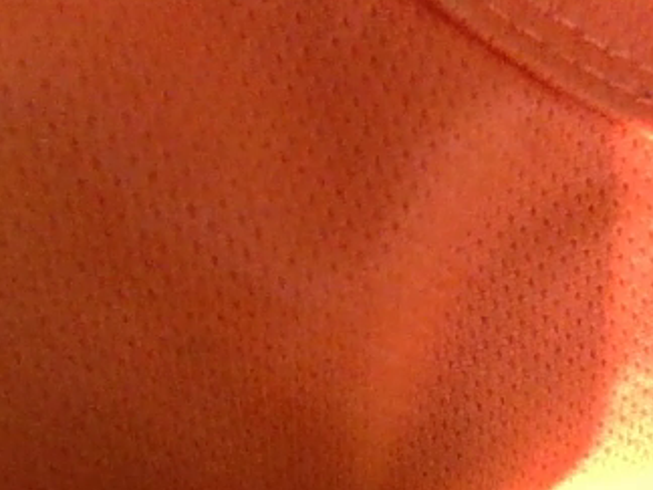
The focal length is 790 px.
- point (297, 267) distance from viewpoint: 80 millimeters
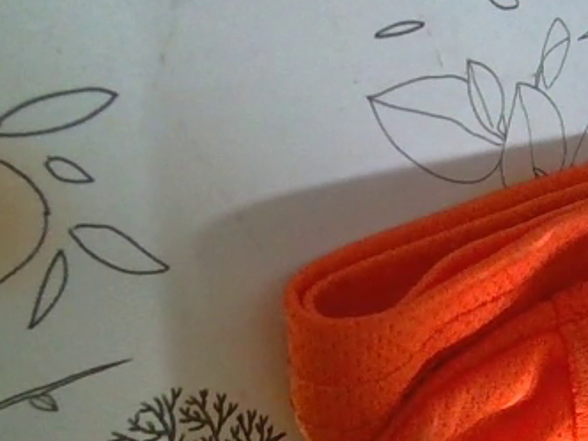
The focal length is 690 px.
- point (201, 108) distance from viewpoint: 74 millimeters
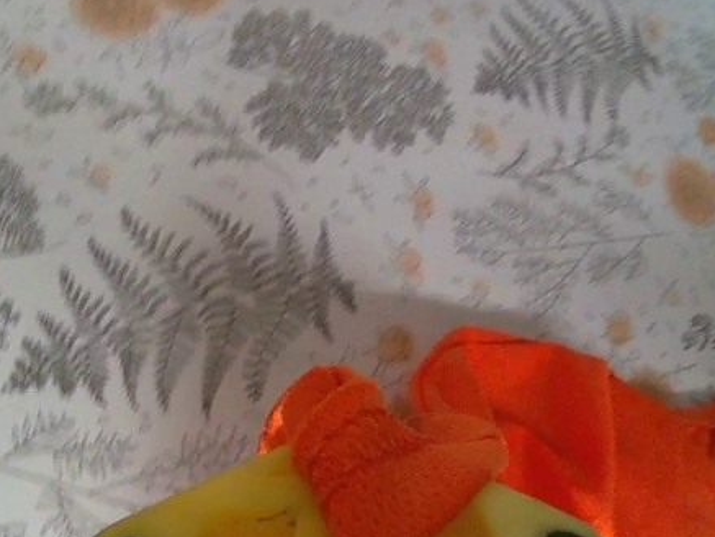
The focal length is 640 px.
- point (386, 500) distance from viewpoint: 73 millimeters
